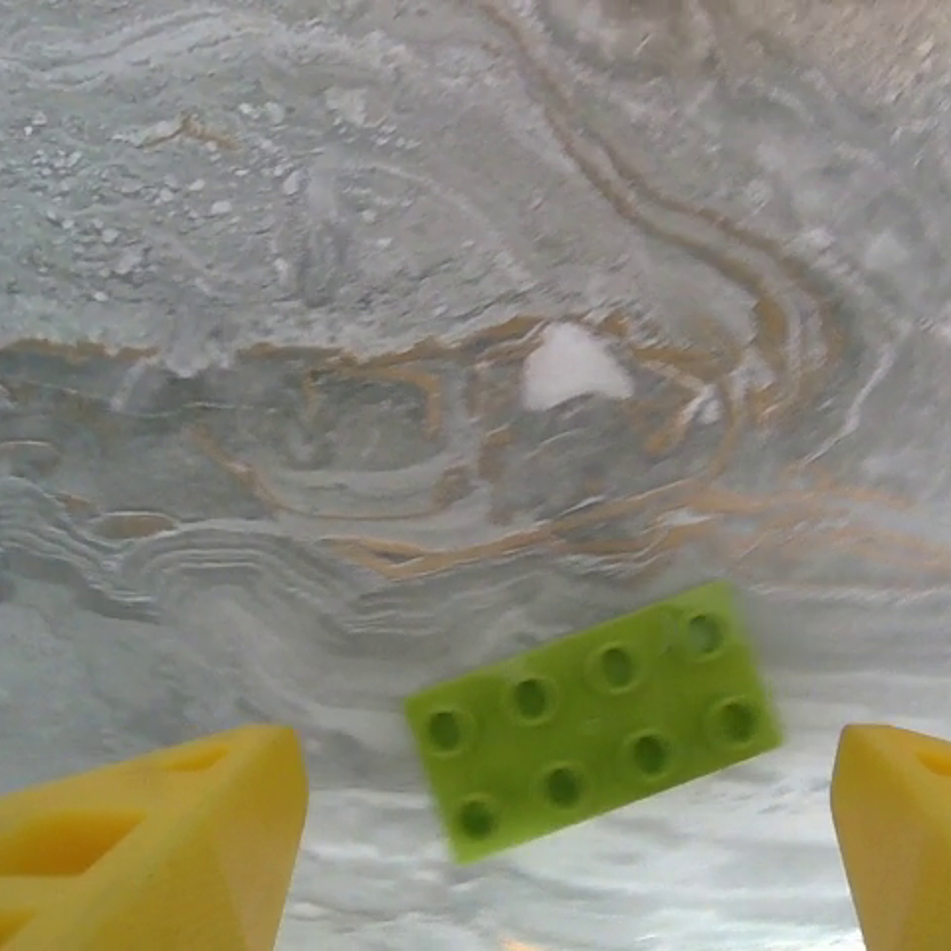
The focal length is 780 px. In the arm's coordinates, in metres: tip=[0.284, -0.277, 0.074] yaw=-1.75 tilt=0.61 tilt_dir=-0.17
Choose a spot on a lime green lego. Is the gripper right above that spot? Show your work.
Lime green lego: at (539, 741)
Going straight down, the gripper lands at: (568, 716)
Error right in the picture ≈ -0.005 m
Error up in the picture ≈ -0.005 m
Picture right, in the arm's axes = (cos(yaw), sin(yaw)) = (cos(-1.75), sin(-1.75)) = (-0.178, -0.984)
Picture up, in the arm's axes = (-sin(yaw), cos(yaw)) = (0.984, -0.178)
Move = error right × picture right + error up × picture up = -0.005 × (-0.178, -0.984) + (-0.005) × (0.984, -0.178) = (-0.004, 0.006) m
New position = tip + move = (0.284, -0.277) + (-0.004, 0.006) = (0.280, -0.271) m
Distance to move = √((-0.004)² + 0.006²) = 0.007 m
Lined up (within 0.02 m)? 0.007 < 0.02, so yes
